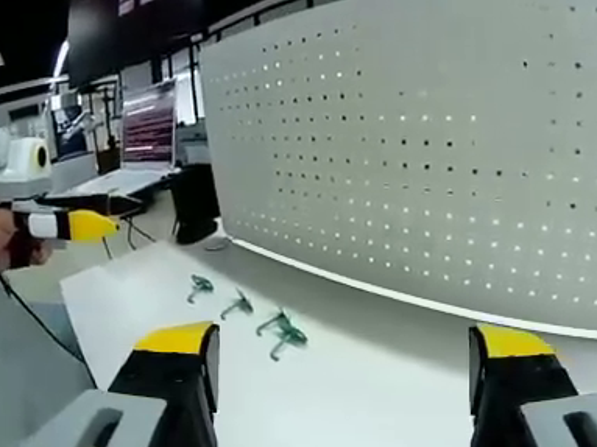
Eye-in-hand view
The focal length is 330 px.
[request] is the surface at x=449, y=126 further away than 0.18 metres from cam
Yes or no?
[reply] yes
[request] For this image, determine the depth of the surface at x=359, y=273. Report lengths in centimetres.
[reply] 44.1 centimetres
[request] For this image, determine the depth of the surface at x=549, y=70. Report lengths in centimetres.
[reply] 19.8 centimetres
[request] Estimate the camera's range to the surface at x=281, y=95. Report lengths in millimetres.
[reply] 425 millimetres
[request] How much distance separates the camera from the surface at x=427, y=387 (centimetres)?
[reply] 26.9 centimetres
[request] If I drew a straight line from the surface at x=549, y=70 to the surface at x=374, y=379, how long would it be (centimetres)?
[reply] 32.9 centimetres
